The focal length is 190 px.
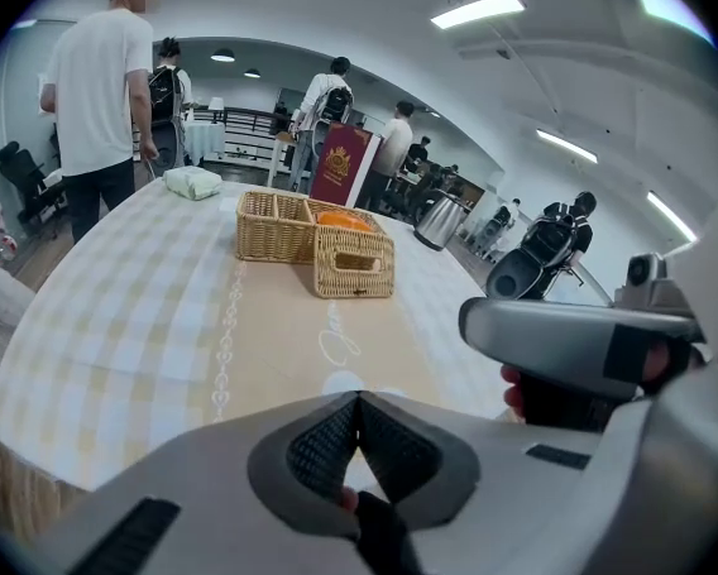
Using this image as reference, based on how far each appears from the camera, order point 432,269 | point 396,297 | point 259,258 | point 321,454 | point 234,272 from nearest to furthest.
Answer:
point 321,454 < point 234,272 < point 259,258 < point 396,297 < point 432,269

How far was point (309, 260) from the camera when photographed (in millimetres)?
379

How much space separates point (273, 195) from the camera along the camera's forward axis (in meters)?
0.37

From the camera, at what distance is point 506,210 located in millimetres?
3668

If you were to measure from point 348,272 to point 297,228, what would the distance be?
12.0 cm

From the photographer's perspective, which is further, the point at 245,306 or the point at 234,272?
the point at 234,272

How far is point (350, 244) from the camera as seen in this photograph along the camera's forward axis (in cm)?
35.7

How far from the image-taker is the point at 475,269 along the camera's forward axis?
136.41 inches

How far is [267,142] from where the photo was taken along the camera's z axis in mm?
2736

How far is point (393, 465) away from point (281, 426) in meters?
0.05

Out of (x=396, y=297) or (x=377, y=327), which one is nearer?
(x=377, y=327)

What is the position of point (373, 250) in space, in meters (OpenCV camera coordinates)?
(0.029, -0.074, 0.383)

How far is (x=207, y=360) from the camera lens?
0.18m

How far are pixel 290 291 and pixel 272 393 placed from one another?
17.2 cm

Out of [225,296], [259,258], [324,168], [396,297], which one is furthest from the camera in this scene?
[324,168]

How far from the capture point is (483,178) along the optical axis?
4018mm

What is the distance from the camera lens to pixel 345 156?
1.540 feet

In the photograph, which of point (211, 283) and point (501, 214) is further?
point (501, 214)

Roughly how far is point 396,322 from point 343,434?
0.955 feet

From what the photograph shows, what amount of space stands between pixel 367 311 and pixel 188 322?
0.28 m

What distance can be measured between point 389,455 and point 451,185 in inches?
147.54

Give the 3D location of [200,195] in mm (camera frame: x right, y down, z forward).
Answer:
(-421, -253, 399)

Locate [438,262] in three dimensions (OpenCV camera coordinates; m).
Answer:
(0.295, -0.097, 0.685)
